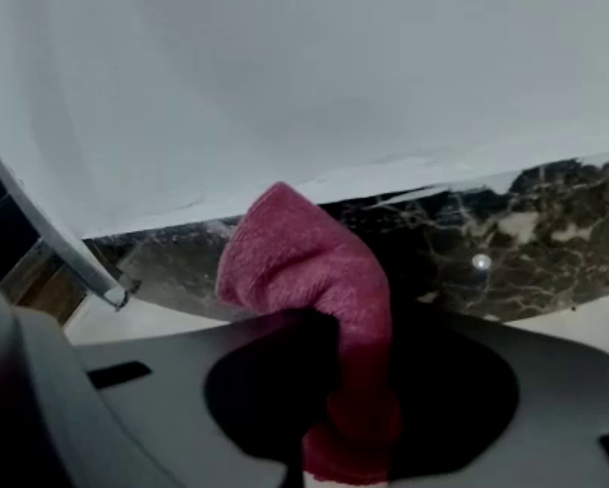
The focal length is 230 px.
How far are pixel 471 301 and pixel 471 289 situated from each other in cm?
1.0

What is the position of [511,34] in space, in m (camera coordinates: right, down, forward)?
(0.063, -0.064, 0.033)

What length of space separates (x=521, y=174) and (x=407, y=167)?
4.4cm

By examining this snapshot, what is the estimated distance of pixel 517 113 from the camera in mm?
48

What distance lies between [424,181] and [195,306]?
0.739 ft

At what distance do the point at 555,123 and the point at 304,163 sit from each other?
104mm

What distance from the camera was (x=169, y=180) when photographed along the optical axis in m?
0.140

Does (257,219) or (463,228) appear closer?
(463,228)

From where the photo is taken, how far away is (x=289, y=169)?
0.100 meters

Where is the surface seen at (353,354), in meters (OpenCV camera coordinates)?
(0.019, 0.048, 0.096)

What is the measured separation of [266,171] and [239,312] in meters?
0.126

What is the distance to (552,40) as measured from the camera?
0.026 metres

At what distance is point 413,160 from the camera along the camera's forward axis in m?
0.074

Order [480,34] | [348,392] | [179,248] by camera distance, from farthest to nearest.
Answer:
[179,248] > [348,392] > [480,34]

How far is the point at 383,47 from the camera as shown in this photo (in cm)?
5.4

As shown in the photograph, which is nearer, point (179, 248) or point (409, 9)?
point (409, 9)

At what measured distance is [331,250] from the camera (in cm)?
9.9

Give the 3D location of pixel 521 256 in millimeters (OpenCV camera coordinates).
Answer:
(95, 12, 75)

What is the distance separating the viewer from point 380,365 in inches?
3.68

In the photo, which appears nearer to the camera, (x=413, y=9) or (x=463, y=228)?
(x=413, y=9)

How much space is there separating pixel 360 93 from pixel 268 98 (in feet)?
0.126

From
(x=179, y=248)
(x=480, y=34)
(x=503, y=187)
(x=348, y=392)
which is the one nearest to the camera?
(x=480, y=34)

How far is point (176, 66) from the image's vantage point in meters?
0.087
